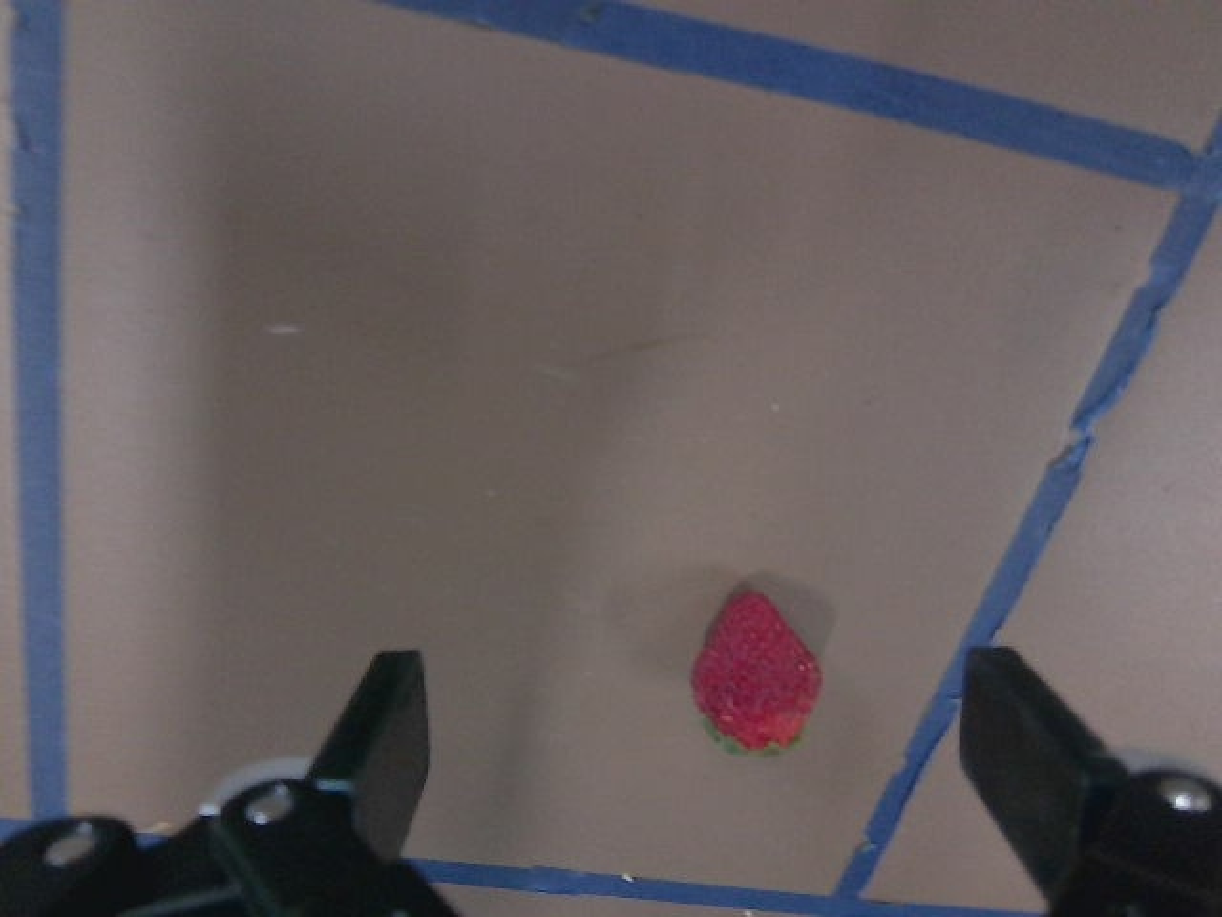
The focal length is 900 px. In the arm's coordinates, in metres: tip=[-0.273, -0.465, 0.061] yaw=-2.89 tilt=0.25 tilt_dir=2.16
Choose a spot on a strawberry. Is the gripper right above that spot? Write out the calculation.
Strawberry: pixel (757, 679)
Going straight down, the gripper lands at: (656, 499)
Offset right in the image ≈ 0.021 m
Offset up in the image ≈ -0.036 m
Image right, in the arm's axes = (cos(yaw), sin(yaw)) = (cos(-2.89), sin(-2.89)) = (-0.969, -0.249)
Image up, in the arm's axes = (-sin(yaw), cos(yaw)) = (0.249, -0.969)
Move = offset right × image right + offset up × image up = 0.021 × (-0.969, -0.249) + (-0.036) × (0.249, -0.969) = (-0.029, 0.030) m
New position = tip + move = (-0.273, -0.465) + (-0.029, 0.030) = (-0.302, -0.435) m
Length of the move = √((-0.029)² + 0.030²) = 0.042 m
Lined up (within 0.02 m)? 0.042 ≥ 0.02, so no
